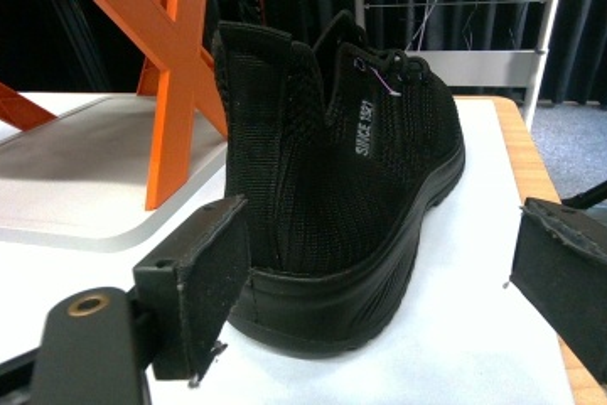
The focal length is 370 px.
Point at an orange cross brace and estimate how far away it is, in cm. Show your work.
Pixel: (10, 107)
Endpoints: (6, 122), (22, 96)
Size in the image = √((22 − 6)² + (122 − 96)²) = 31 px
True size ≈ 3.0 cm
Distance from the camera = focal length × true size ÷ size in the image = 370 × 3.0 ÷ 31 = 35.8 cm
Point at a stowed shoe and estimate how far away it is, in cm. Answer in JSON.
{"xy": [346, 149], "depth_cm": 16.9}
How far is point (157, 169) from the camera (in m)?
0.235
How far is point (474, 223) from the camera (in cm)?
22.5
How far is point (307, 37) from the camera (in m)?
1.670
